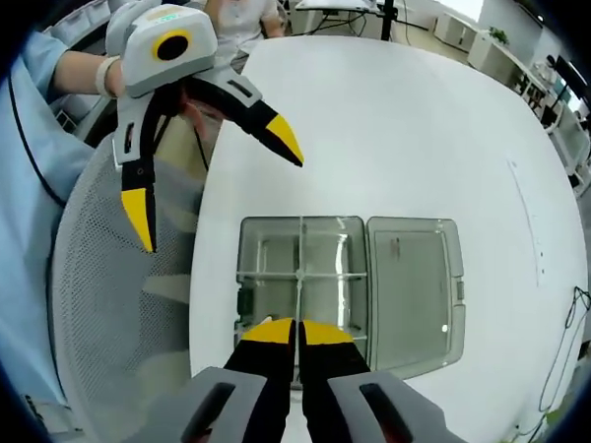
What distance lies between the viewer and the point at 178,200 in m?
0.24

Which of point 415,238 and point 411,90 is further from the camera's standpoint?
point 411,90

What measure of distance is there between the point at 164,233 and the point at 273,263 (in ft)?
0.50

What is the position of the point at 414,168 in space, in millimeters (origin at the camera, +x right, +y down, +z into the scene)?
(164, -74, 249)

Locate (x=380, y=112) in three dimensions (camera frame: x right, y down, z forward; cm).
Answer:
(14.1, -18.2, 29.2)

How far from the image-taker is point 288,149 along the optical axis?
167 millimetres

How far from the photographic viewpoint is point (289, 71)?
0.36 meters

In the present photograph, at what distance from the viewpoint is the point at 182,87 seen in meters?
0.14

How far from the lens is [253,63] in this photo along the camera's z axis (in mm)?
393

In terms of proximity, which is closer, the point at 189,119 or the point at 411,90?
the point at 189,119

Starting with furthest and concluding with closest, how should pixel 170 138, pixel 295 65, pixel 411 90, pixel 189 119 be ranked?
1. pixel 170 138
2. pixel 295 65
3. pixel 411 90
4. pixel 189 119

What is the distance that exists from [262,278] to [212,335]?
9.3 centimetres

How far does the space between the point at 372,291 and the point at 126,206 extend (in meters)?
0.21

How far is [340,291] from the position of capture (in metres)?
0.20

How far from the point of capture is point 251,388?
4.6 centimetres

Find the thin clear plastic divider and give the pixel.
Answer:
[299,251]

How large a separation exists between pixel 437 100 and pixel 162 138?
6.112 ft

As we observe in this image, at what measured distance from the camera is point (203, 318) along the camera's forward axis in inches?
8.12
